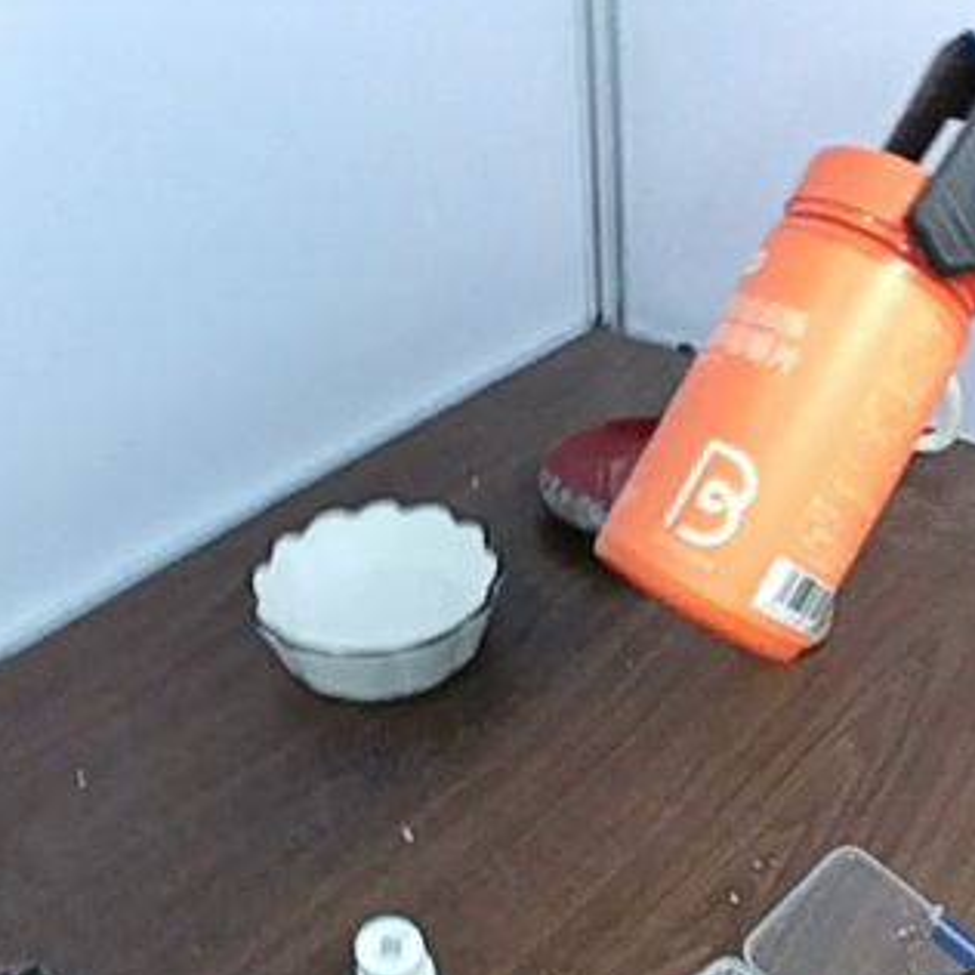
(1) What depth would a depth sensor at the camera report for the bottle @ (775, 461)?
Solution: Roughly 210 millimetres.
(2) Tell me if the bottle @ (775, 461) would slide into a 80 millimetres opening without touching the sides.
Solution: Yep.
